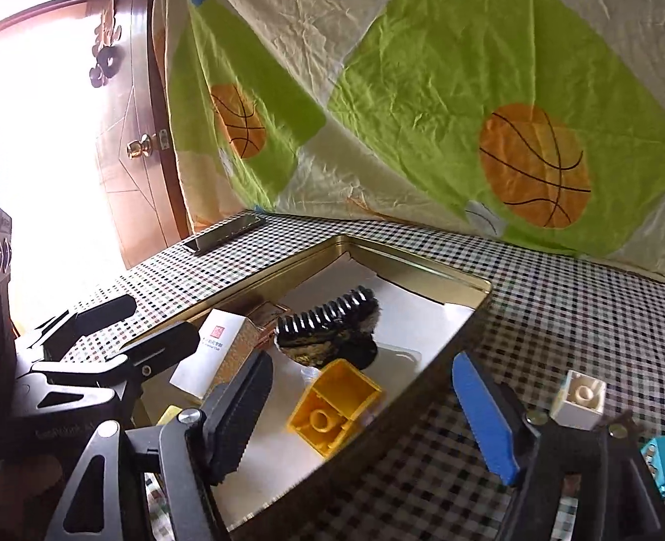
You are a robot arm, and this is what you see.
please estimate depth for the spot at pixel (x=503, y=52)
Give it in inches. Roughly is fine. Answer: The spot at pixel (x=503, y=52) is at a depth of 10 inches.
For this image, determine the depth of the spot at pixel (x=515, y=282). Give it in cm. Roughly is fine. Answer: The range from the camera to the spot at pixel (x=515, y=282) is 32 centimetres.
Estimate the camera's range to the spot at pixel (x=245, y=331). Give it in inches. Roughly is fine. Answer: From where the picture was taken, the spot at pixel (x=245, y=331) is about 9 inches away.
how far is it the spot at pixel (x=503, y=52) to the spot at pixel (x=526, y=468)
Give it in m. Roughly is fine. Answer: distance from the spot at pixel (x=503, y=52) to the spot at pixel (x=526, y=468) is roughly 0.40 metres
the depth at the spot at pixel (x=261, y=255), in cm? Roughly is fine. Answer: The spot at pixel (x=261, y=255) appears at a camera distance of 46 centimetres.
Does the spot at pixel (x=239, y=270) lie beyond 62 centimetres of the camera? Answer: no
